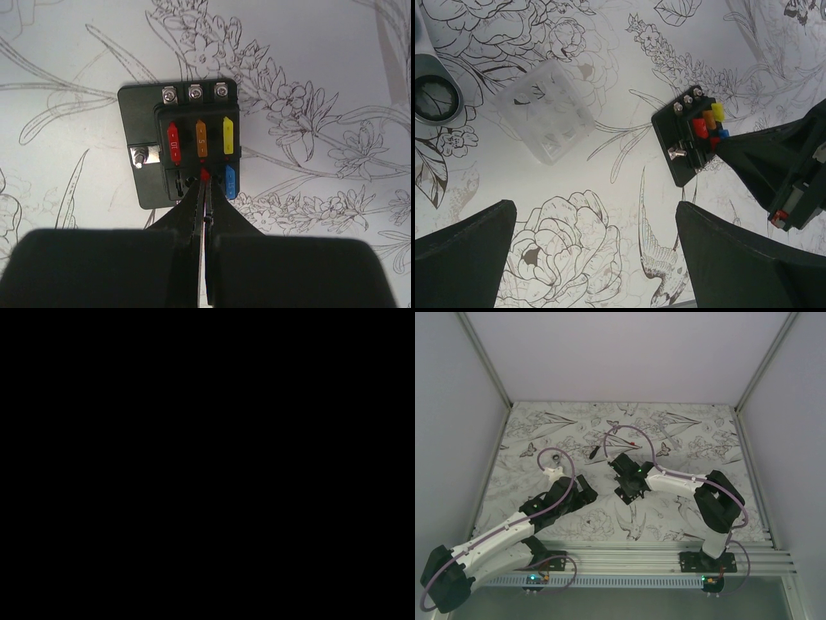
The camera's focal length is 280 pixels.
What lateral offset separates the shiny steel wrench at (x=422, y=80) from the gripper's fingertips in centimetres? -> Should be 9.5 cm left.
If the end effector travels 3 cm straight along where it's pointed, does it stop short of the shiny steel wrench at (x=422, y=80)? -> Yes.
